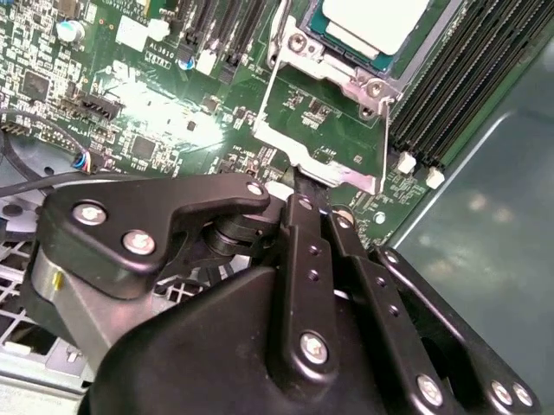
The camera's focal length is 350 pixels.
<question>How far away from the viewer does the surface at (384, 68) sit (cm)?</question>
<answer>17.0 cm</answer>
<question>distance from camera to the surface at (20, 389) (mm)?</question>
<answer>159 mm</answer>
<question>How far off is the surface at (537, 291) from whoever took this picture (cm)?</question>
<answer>13.3 cm</answer>
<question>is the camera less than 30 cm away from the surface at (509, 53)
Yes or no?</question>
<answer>Yes</answer>
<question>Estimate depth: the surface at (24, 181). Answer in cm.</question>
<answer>19.2 cm</answer>
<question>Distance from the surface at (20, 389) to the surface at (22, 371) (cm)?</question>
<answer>1.0 cm</answer>
